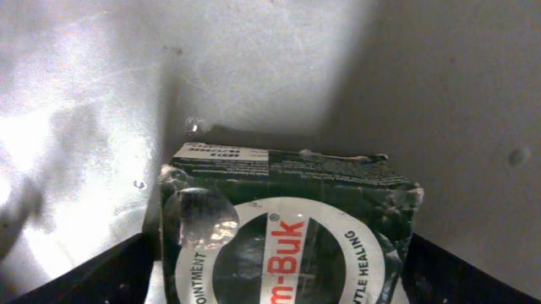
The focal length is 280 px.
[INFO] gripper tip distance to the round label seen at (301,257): 2.8 cm
